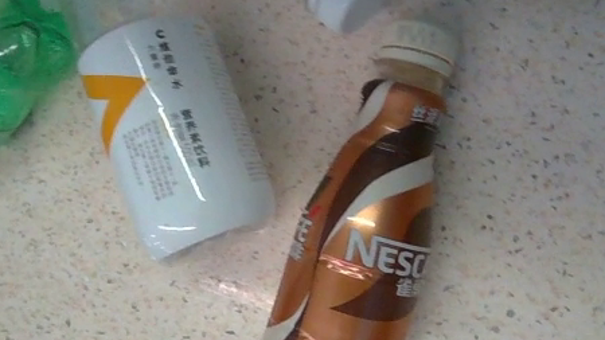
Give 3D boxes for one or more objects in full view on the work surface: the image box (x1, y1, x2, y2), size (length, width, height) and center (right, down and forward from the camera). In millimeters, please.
- clear bottle white cap: [375, 20, 461, 78]; [31, 18, 28]; [51, -52, 226] mm

